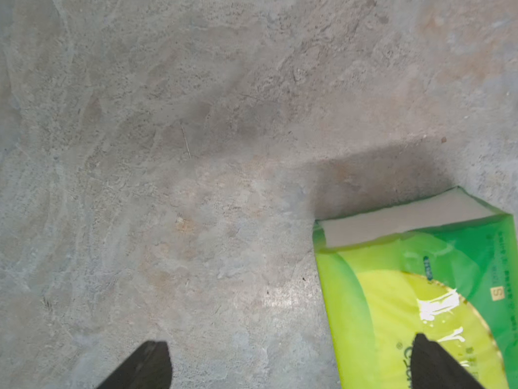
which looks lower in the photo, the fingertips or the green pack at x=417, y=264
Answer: the fingertips
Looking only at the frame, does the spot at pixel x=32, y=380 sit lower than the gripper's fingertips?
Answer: yes
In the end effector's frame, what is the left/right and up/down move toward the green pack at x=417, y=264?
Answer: right 0.058 m, down 0.020 m
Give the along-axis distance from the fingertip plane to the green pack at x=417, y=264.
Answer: 0.054 m
